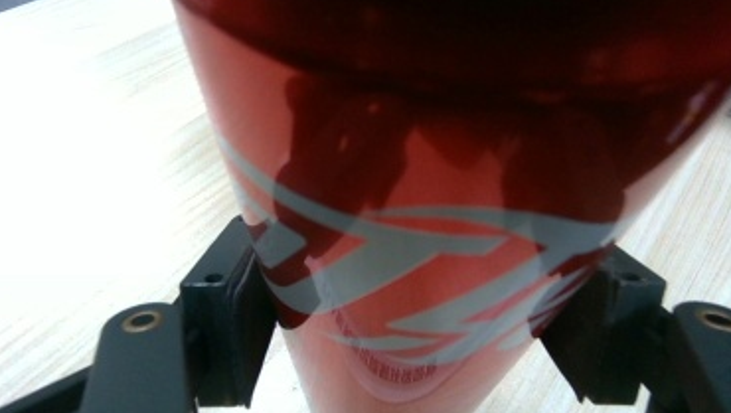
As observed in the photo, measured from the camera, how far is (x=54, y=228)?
0.218 metres

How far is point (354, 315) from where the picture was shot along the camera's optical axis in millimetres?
62

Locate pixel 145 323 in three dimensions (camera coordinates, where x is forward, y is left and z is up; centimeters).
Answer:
(6.9, 3.5, -1.9)

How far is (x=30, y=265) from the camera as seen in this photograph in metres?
0.205

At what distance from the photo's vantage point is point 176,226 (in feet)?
0.721

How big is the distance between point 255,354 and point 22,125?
27.9cm

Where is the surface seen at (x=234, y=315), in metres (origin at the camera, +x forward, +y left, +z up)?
(0.072, 0.022, -0.018)

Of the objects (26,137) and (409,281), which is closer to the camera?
(409,281)

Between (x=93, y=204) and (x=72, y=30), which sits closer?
(x=93, y=204)

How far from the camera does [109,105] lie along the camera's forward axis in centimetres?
28.0

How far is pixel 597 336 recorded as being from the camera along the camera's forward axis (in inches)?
2.92

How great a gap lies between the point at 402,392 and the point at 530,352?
0.414 feet

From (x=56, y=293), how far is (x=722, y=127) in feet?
1.284

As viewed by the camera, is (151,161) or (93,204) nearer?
(93,204)

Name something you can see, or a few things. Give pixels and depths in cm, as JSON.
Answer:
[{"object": "can", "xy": [423, 216], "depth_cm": 4.6}]

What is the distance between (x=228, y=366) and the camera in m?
0.074

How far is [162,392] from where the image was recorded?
0.053 metres

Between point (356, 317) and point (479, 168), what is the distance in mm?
31
